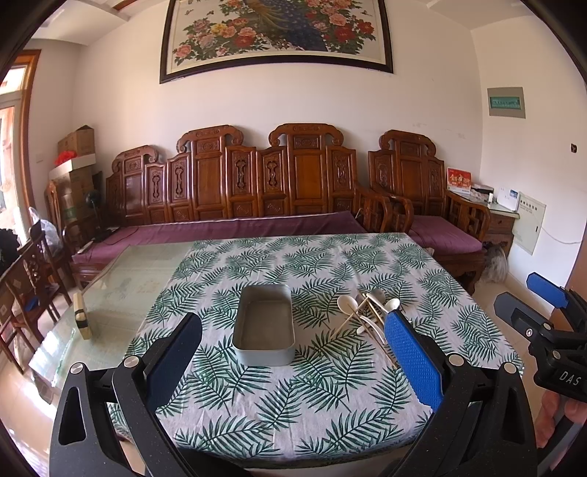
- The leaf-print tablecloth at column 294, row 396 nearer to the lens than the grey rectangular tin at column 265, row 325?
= yes
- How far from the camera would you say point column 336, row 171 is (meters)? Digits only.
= 1.476
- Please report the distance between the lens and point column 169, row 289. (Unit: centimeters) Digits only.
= 61.6
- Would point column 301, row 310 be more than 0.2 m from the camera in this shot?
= yes
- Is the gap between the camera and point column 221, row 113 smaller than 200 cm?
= yes
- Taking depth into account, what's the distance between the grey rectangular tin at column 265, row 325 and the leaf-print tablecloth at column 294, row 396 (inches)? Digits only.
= 7.7
